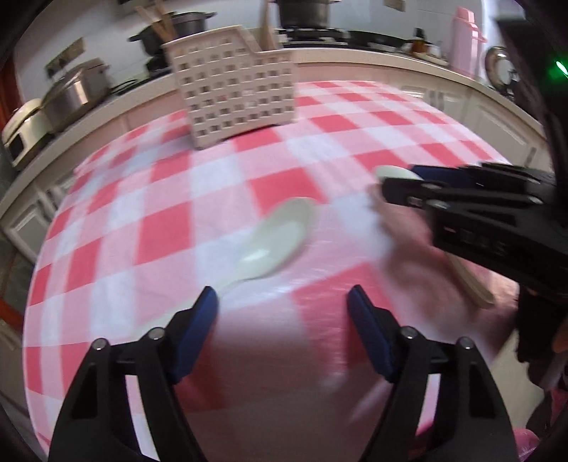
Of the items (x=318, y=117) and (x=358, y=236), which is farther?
(x=318, y=117)

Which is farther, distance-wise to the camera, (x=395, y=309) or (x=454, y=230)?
(x=395, y=309)

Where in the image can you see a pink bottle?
(465,39)

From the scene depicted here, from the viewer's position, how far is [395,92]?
16.30 inches

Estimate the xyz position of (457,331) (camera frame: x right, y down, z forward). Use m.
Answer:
(0.113, 0.064, 0.098)

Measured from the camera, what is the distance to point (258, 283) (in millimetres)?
136

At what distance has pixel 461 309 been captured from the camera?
4.18 inches

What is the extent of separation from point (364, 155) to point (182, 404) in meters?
0.268

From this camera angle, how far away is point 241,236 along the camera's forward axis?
0.526 ft

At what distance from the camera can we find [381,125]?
0.885 ft

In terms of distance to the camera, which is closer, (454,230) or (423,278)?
(454,230)

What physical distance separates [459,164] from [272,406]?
32.1 centimetres

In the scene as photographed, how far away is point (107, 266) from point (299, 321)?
0.577 feet

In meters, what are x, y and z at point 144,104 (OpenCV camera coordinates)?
(-0.312, -0.292, 0.357)

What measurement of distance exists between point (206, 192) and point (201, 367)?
153 mm

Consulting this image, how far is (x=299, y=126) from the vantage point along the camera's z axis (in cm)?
27.1

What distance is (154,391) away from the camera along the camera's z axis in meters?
0.044

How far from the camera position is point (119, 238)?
172mm
